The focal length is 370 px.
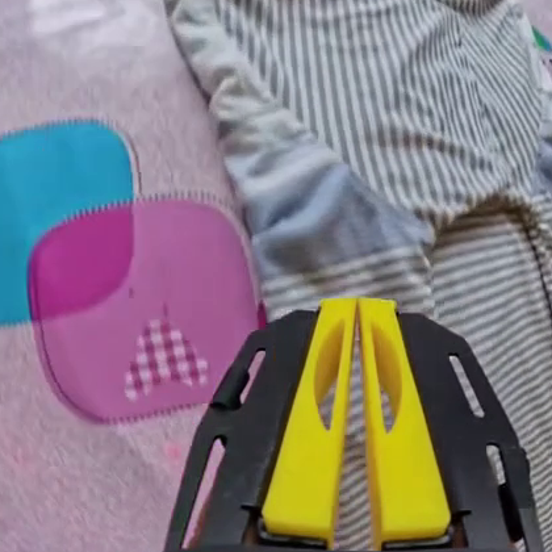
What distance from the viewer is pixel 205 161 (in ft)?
0.84

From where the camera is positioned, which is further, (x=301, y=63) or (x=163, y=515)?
(x=301, y=63)

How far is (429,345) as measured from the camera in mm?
95

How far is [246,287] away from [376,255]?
0.09m

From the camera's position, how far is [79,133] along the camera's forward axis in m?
0.25

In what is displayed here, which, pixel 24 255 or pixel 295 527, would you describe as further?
pixel 24 255

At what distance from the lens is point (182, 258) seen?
0.24 meters

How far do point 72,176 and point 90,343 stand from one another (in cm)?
11.6

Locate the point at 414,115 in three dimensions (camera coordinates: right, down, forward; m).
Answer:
(0.104, -0.129, 0.261)

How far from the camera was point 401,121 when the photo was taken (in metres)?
0.26

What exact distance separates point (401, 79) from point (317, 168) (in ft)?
0.37

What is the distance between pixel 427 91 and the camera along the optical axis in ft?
0.87

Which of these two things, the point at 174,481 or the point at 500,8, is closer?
the point at 174,481

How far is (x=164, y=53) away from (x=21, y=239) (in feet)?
0.58

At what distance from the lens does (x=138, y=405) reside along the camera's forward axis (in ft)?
0.73

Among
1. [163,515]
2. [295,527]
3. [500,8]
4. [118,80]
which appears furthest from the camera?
[500,8]

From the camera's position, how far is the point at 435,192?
0.792 ft

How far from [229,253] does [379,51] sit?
204mm

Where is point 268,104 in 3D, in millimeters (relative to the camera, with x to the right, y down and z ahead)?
(-8, -124, 256)

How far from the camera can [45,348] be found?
8.68 inches

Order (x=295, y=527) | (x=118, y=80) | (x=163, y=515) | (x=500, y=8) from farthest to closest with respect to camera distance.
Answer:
(x=500, y=8)
(x=118, y=80)
(x=163, y=515)
(x=295, y=527)

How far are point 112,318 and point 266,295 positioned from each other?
10.2 cm

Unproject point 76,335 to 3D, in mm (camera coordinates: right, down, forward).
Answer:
(-132, 36, 225)
